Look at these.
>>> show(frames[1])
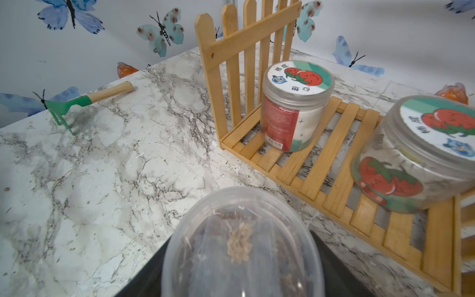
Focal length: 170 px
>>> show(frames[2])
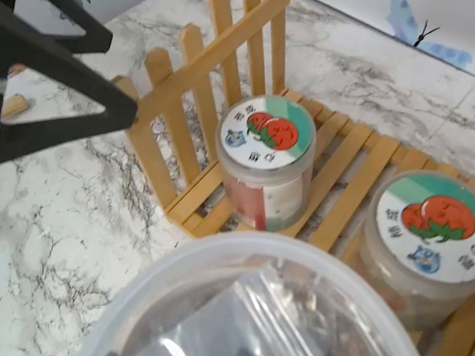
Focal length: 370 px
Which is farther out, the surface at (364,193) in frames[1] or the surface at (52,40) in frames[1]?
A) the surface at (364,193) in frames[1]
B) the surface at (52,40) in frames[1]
B)

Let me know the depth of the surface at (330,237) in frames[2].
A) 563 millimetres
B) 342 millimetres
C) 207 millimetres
B)

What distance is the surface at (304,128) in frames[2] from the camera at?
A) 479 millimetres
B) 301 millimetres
B)

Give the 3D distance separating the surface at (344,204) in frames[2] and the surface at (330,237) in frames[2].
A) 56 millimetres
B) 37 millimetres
B)

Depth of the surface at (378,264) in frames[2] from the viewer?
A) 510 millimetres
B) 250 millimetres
B)

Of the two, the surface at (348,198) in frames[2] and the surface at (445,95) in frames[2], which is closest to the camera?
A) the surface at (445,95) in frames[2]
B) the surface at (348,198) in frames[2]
B)

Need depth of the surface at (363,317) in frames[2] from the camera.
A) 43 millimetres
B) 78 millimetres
B)

